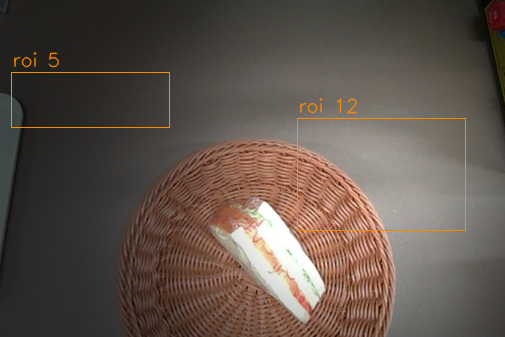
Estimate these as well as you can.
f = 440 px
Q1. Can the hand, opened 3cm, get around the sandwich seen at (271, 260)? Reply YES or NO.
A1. NO.

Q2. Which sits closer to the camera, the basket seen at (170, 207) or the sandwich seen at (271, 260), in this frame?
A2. The sandwich.

